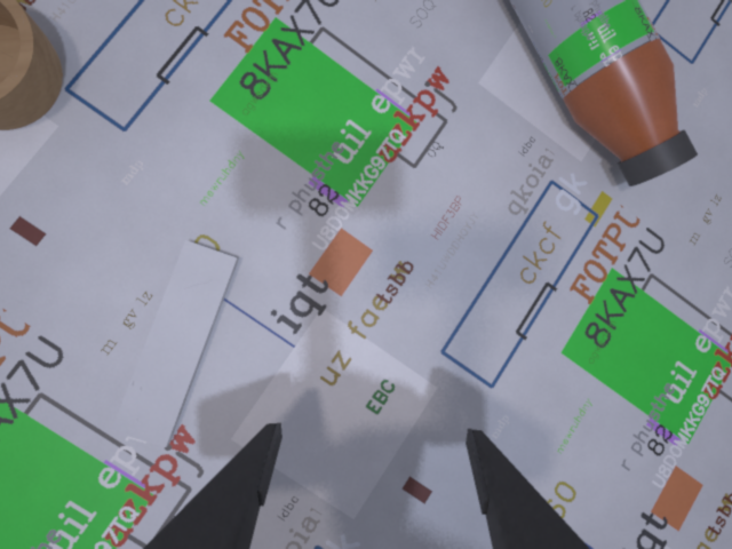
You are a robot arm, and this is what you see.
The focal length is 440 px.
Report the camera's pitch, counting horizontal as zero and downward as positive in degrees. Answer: 81°
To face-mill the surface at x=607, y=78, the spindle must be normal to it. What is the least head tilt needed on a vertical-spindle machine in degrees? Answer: 48°
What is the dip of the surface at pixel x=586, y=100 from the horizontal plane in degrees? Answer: 80°
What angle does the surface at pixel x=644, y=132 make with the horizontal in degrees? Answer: 44°
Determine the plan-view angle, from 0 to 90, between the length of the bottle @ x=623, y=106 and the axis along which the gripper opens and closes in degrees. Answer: 60°
